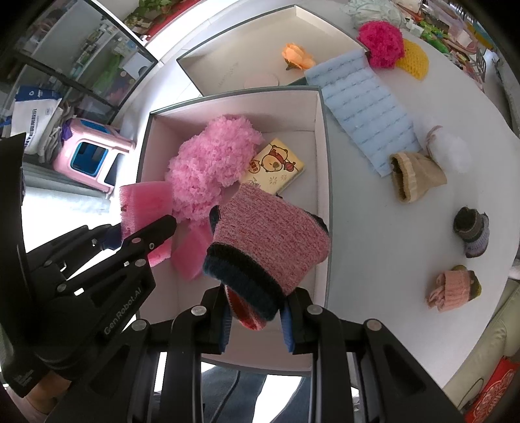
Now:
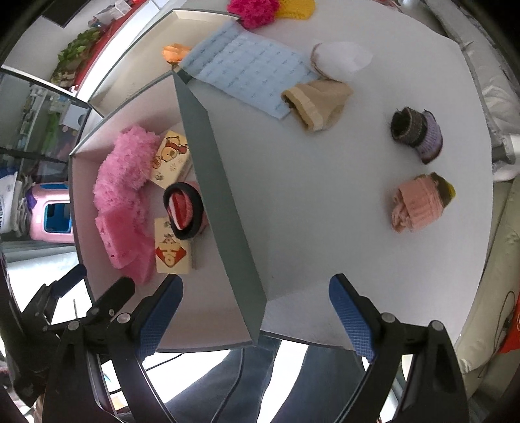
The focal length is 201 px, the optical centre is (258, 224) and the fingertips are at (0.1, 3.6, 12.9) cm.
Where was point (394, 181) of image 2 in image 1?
[441, 264]
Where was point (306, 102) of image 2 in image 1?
[411, 176]
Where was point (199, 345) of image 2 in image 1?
[250, 365]
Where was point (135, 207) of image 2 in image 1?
[214, 203]
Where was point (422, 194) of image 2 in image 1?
[459, 286]
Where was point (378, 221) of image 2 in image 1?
[417, 292]
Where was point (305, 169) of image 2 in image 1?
[385, 231]
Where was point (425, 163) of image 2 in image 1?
[467, 257]
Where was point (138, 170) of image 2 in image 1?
[235, 168]
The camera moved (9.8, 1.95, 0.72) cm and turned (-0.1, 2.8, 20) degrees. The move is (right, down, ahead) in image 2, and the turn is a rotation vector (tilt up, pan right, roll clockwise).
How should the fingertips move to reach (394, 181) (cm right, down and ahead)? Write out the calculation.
In image 1: (441, 264)
Lens distortion: too large to triangulate
Depth by eye ≈ 21.3 cm
Right of the camera ≈ 17.6 cm
Down from the camera ≈ -5.6 cm
From the fingertips = (right, down, depth) − fingertips = (17.6, -5.6, 21.3) − (0.1, 3.6, 12.9) = (17.5, -9.2, 8.4) cm
Between the fingers? no
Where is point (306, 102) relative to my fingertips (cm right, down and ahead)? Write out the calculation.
In image 1: (411, 176)
Lens distortion: too large to triangulate
Depth by eye ≈ 19.8 cm
Right of the camera ≈ 5.5 cm
Down from the camera ≈ -14.1 cm
From the fingertips = (right, down, depth) − fingertips = (5.5, -14.1, 19.8) − (0.1, 3.6, 12.9) = (5.4, -17.7, 6.9) cm
Between the fingers? no
